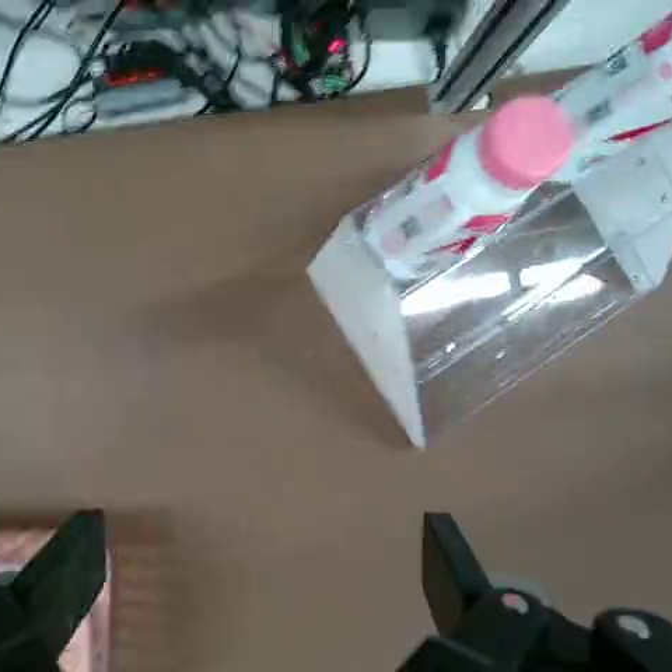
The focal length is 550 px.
**Question:** How much is the width of the bottle at 426,223 (cm)? Round it. Number only.
**Answer:** 5

**Question:** Say the depth of the bottle at 426,223. Give it in cm. Round it. Number only.
**Answer:** 31

